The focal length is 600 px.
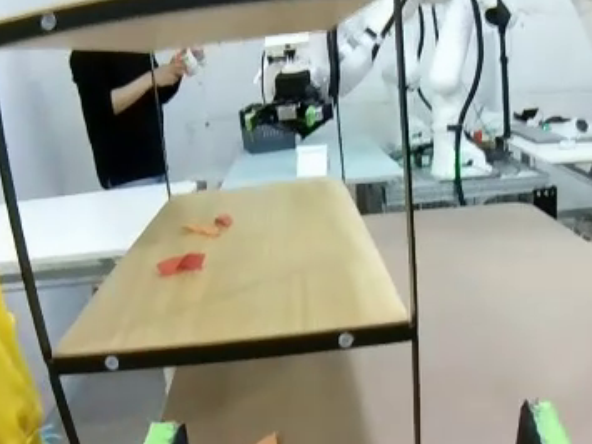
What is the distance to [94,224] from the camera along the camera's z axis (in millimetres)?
1236

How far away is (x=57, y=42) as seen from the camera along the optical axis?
29.0 cm

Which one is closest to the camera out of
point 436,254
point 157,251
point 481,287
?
point 157,251

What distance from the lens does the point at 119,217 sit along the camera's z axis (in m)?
1.283

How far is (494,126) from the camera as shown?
8.835 ft

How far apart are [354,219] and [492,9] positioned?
2.159 metres

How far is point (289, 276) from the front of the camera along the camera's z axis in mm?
388

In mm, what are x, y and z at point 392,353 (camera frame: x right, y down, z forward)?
(99, 134, 602)

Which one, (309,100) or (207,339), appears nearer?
(207,339)

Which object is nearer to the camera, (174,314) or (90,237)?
(174,314)

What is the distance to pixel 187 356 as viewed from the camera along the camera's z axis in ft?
1.015

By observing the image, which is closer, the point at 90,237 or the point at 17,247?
the point at 17,247

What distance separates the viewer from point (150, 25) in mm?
301

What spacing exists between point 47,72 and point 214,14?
2.647 m

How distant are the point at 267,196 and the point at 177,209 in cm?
9.4

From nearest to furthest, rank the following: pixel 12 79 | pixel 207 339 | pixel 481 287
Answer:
1. pixel 207 339
2. pixel 481 287
3. pixel 12 79

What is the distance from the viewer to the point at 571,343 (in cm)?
57.2

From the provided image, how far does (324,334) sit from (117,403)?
2.052 metres

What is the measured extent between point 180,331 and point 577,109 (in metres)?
3.939

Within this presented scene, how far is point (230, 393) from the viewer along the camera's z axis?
0.560m

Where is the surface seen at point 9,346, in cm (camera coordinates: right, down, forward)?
(-33.3, 13.8, 63.2)

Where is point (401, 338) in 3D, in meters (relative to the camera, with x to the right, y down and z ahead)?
(0.056, 0.061, 0.310)

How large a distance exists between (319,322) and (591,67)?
13.026 feet
